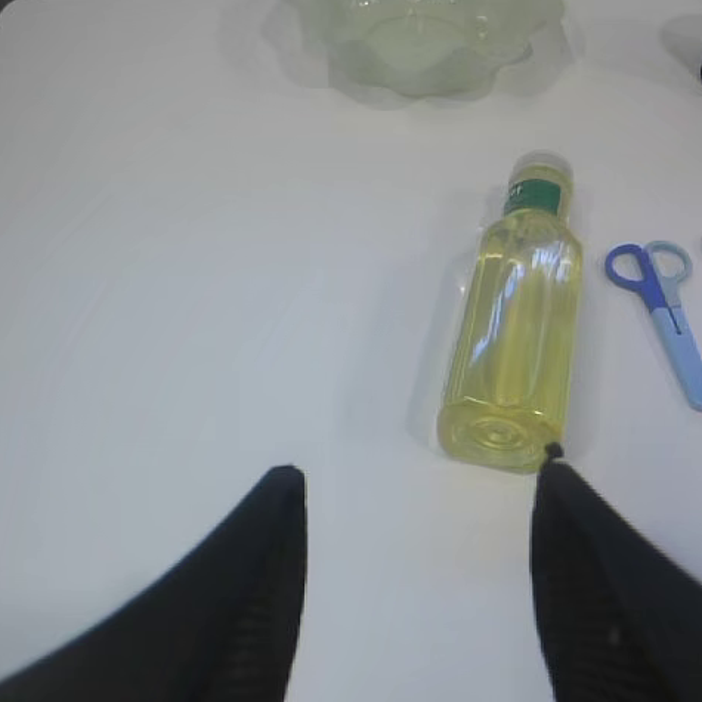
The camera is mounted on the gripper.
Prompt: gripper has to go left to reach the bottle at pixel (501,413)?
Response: No.

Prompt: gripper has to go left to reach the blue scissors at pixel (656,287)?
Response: No.

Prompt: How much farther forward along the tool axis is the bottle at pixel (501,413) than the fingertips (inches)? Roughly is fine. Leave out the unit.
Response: 8

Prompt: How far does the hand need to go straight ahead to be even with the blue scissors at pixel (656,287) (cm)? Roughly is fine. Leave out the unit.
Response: 33

